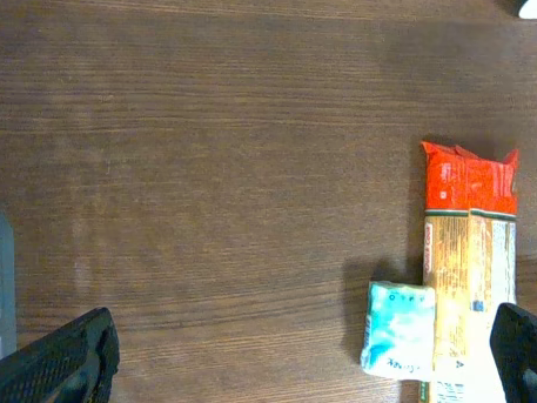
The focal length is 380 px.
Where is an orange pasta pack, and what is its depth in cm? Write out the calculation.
Position in the image: (471, 196)
Edge pixels: (424, 272), (514, 273)
Size in pixels = √((514 - 424)² + (273 - 272)²) = 90 px
Actual size ≈ 7.7 cm
Depth = focal length · actual size / size in pixels = 380 · 7.7 / 90 = 32.5 cm
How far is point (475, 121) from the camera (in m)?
0.380
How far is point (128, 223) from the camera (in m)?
0.312
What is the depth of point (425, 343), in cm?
31.2
